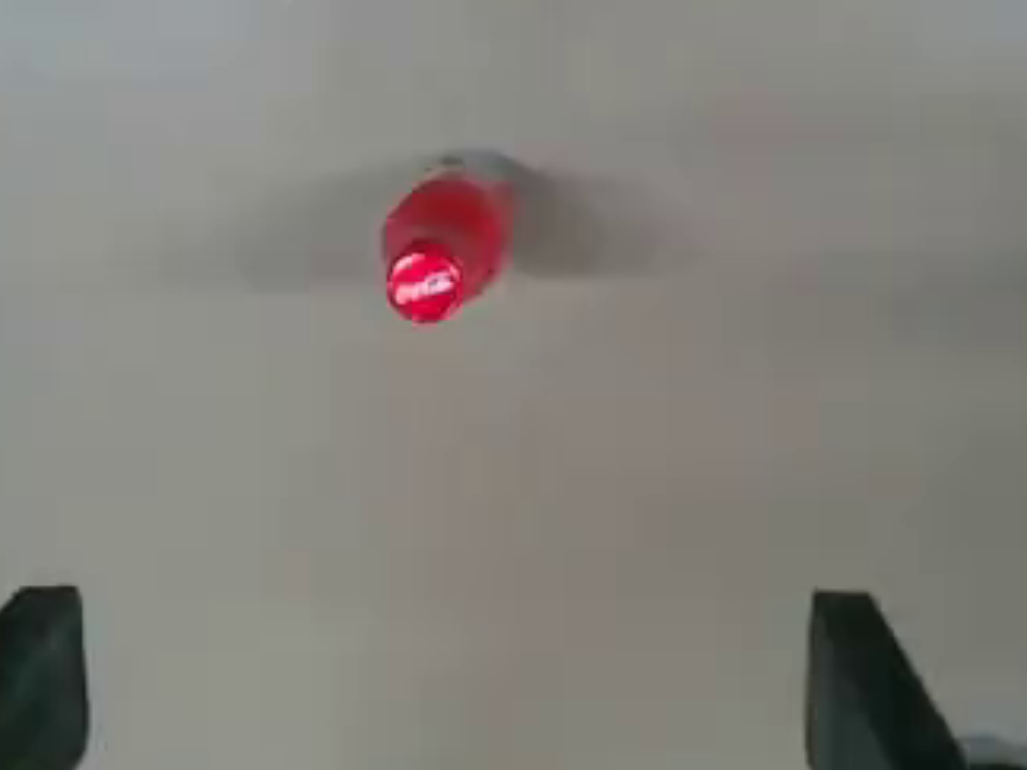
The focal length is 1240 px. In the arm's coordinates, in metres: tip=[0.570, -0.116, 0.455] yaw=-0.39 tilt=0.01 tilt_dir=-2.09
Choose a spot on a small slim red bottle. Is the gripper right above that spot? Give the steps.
Small slim red bottle: pixel (445, 232)
Spot straight below the gripper: (519, 185)
Gap right in the image ~ -0.025 m
Gap up in the image ~ -0.002 m
Image right, in the arm's axes = (cos(yaw), sin(yaw)) = (cos(-0.39), sin(-0.39)) = (0.925, -0.380)
Image up, in the arm's axes = (-sin(yaw), cos(yaw)) = (0.380, 0.925)
Move = gap right * image right + gap up * image up = -0.025 * (0.925, -0.380) + (-0.002) * (0.380, 0.925) = (-0.024, 0.008) m
New position = tip + move = (0.570, -0.116) + (-0.024, 0.008) = (0.546, -0.108) m
Distance to move = sqrt((-0.024)**2 + 0.008**2) = 0.025 m
Lined up (within 0.02 m)? 0.025 >= 0.02, so no
